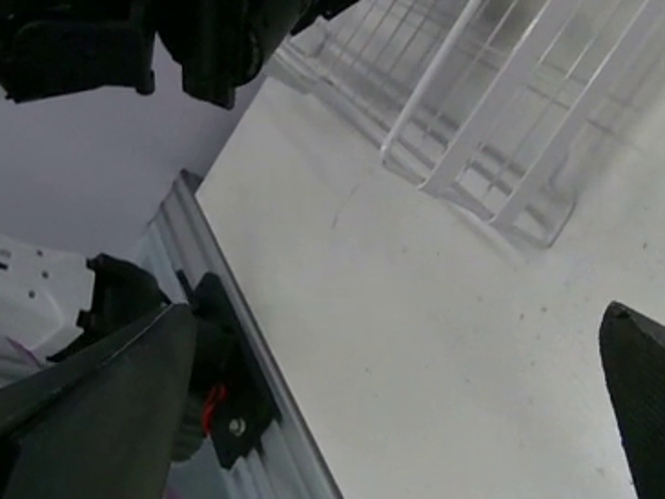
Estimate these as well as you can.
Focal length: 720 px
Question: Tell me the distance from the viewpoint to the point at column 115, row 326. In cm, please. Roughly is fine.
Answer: 55

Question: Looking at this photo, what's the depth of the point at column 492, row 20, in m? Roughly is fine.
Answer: 0.52

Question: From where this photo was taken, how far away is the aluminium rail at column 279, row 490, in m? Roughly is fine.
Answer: 0.54

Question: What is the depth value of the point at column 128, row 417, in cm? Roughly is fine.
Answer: 11

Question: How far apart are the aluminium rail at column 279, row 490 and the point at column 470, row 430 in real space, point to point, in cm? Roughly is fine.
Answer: 18

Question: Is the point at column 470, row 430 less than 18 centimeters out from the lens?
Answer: no

